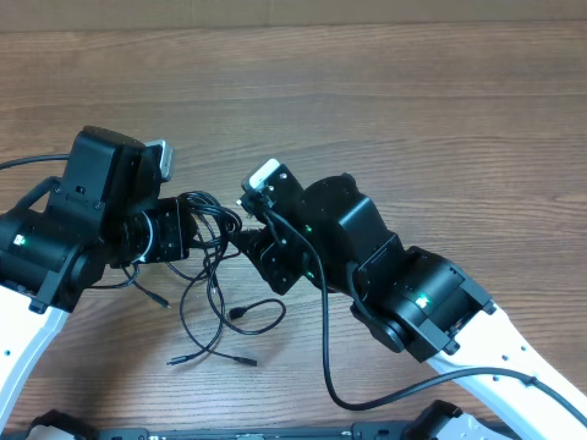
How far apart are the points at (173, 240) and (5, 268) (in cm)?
19.0
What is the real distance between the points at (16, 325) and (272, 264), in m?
0.273
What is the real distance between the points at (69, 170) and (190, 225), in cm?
21.6
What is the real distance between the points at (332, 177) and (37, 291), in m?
0.268
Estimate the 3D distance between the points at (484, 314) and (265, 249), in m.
0.215
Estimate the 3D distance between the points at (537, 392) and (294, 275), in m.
0.256
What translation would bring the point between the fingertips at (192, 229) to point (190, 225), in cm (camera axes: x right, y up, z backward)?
-0.2, 0.5, 1.7
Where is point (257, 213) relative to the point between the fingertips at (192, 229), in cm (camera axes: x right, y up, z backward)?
7.8, 1.9, 0.1
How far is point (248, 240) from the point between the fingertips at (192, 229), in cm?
9.6
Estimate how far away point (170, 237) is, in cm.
56.8
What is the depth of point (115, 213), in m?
0.525
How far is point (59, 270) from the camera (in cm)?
41.2
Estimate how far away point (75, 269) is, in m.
0.425
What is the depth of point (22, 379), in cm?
42.9
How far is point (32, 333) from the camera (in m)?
0.407
